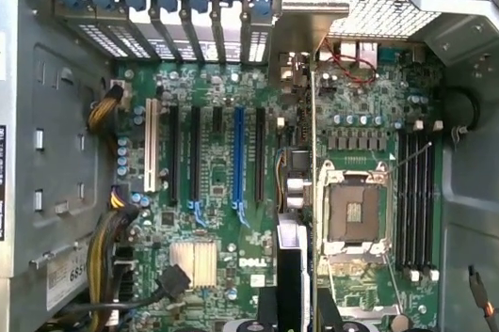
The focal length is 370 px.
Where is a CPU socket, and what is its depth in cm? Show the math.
Position in the image: (355, 197)
Opposite edges: (354, 170), (354, 256)
Apparent size = 256 - 170 = 86 px
Actual size ≈ 8.4 cm
Depth = focal length * actual size / apparent size = 370 * 8.4 / 86 = 36.1 cm
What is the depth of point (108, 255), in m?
0.274
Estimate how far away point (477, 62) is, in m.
0.306
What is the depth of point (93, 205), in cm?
31.8
